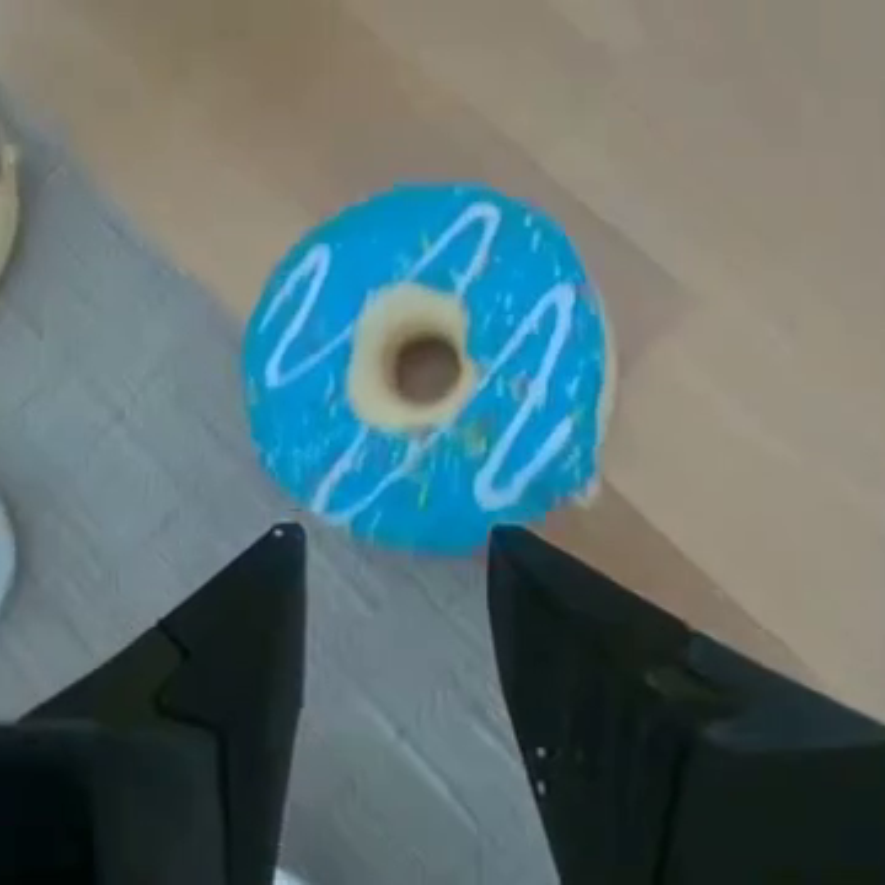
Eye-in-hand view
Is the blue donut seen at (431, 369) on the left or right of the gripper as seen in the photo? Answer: right
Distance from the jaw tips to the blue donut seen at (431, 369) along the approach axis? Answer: 8.4 centimeters
